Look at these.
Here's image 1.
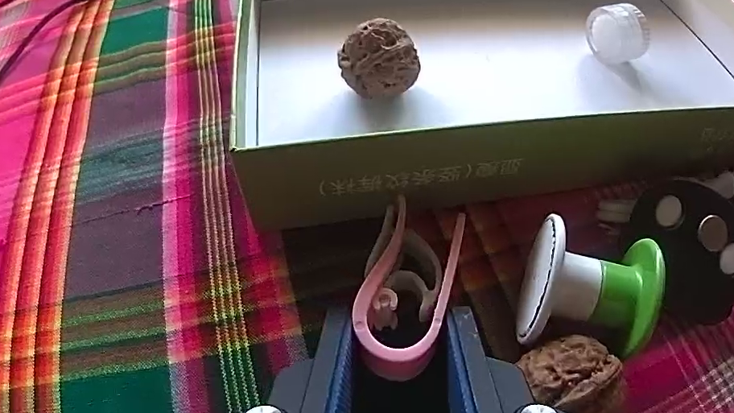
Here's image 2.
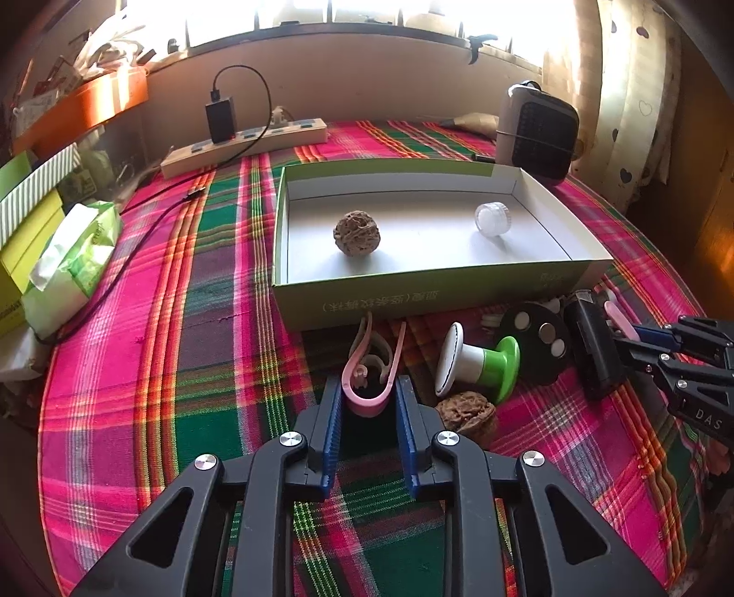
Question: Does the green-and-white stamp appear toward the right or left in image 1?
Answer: right

